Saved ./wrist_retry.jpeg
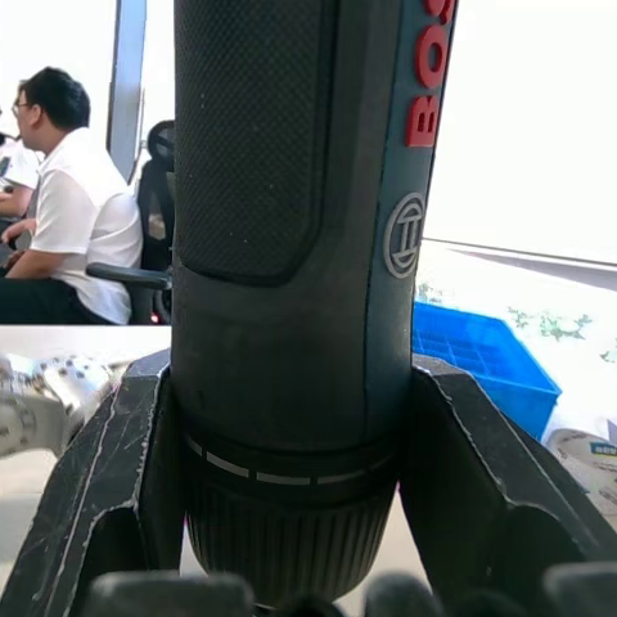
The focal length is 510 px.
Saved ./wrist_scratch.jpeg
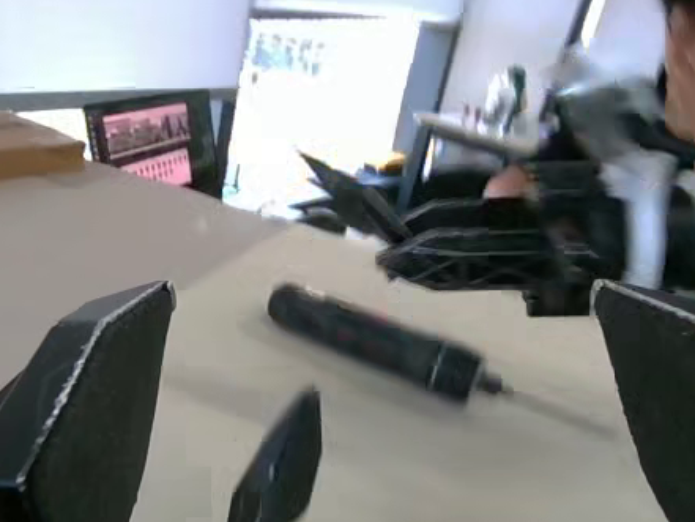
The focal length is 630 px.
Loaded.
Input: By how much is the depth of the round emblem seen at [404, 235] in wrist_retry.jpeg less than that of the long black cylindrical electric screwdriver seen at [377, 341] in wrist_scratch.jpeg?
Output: 15.1 inches
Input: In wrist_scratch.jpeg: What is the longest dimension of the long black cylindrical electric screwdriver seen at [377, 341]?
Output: 7.5 inches
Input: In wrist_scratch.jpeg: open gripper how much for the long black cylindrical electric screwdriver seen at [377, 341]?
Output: 1.4 inches
